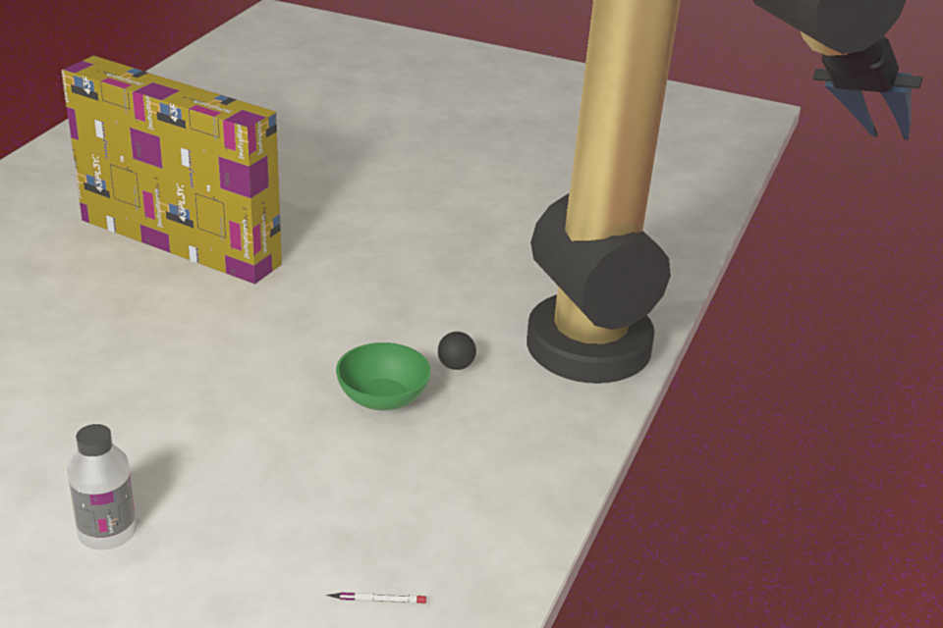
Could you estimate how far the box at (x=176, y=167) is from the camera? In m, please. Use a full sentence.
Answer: The box at (x=176, y=167) has a depth from the camera of 1.53 m.
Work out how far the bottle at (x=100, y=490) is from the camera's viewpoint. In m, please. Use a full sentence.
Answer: The estimated depth of the bottle at (x=100, y=490) from the camera is 1.14 m.
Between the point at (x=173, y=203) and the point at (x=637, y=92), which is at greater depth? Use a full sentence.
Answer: Of the point at (x=173, y=203) and the point at (x=637, y=92), the one with the larger depth is the point at (x=173, y=203).
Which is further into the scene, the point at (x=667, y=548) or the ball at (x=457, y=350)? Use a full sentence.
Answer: Of the point at (x=667, y=548) and the ball at (x=457, y=350), the one sitting further away is the point at (x=667, y=548).
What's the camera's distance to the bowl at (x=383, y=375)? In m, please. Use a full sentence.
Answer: The bowl at (x=383, y=375) lies at roughly 1.41 m from the camera.
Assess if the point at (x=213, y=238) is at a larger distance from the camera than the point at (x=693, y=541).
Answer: No
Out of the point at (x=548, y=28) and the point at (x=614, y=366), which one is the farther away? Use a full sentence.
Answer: Of the point at (x=548, y=28) and the point at (x=614, y=366), the one farther from the camera is the point at (x=548, y=28).
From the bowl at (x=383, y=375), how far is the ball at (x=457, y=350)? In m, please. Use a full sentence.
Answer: The estimated distance from the ball at (x=457, y=350) to the bowl at (x=383, y=375) is 0.08 m.
